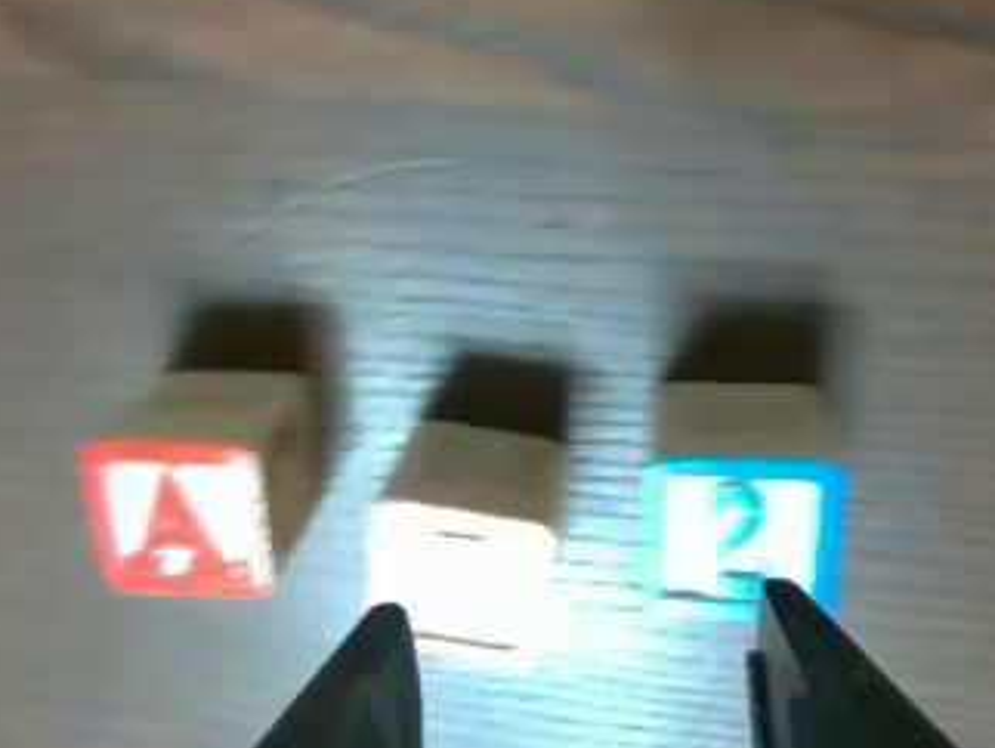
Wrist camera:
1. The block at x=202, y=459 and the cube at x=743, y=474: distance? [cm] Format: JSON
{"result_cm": 8.7}
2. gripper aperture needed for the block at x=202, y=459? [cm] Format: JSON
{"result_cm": 3.9}
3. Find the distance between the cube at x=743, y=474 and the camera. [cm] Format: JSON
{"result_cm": 15.6}
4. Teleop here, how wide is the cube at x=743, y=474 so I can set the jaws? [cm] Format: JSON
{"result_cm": 3.0}
